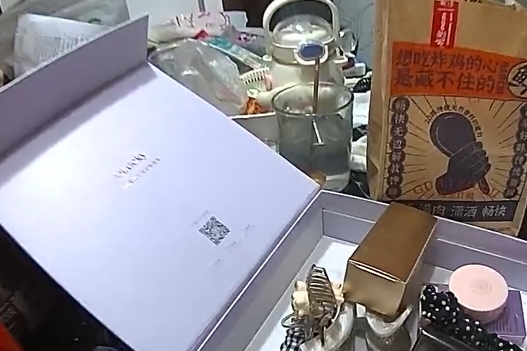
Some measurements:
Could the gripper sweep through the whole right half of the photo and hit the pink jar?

Yes

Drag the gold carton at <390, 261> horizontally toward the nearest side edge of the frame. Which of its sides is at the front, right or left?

Right

